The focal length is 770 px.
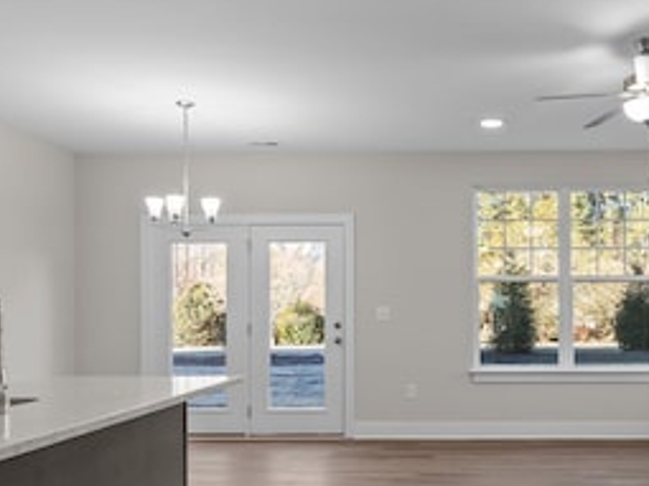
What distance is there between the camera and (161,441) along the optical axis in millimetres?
3226

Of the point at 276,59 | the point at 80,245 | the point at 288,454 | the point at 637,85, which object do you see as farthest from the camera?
the point at 80,245

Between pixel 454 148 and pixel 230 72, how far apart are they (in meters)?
2.55

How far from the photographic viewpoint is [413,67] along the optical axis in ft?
15.2

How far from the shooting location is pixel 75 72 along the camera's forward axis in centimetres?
499

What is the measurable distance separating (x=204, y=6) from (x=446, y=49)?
130 centimetres

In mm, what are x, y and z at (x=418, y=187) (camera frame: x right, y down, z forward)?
(874, -493, 6955)

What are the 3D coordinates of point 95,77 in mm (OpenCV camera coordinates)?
(-1348, -987, 5070)

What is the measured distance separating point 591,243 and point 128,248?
4195 mm

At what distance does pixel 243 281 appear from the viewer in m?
7.20

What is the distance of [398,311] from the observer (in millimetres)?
6882

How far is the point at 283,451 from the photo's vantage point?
6.37 m

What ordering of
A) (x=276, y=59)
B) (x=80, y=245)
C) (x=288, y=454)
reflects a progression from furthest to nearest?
(x=80, y=245), (x=288, y=454), (x=276, y=59)

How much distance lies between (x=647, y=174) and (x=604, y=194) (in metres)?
0.42

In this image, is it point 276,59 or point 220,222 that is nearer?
point 276,59

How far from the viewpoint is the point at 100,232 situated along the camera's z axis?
24.2 ft

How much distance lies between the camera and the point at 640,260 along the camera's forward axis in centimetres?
668

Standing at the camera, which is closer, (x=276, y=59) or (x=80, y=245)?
(x=276, y=59)

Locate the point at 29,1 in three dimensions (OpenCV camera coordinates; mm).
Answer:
(-1327, -1102, 3932)

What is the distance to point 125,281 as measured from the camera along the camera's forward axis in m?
7.33

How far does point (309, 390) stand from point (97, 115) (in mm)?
2892

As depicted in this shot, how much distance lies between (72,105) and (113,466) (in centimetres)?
354
